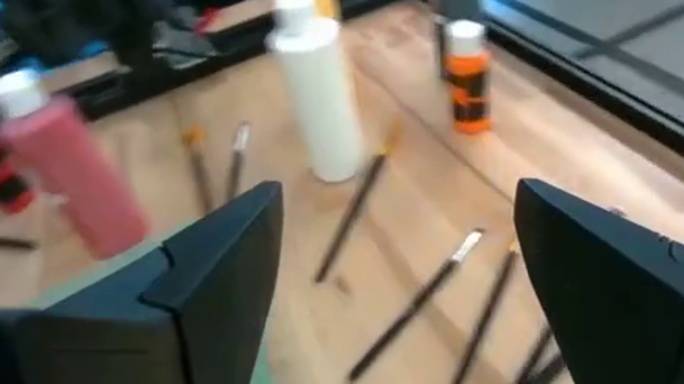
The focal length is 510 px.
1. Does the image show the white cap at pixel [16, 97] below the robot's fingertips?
no
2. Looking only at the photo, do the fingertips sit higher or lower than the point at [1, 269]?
higher
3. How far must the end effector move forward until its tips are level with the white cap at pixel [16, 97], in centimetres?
22.7 centimetres
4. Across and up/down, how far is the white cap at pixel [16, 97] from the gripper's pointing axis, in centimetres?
left by 24.5 centimetres / down by 5.1 centimetres
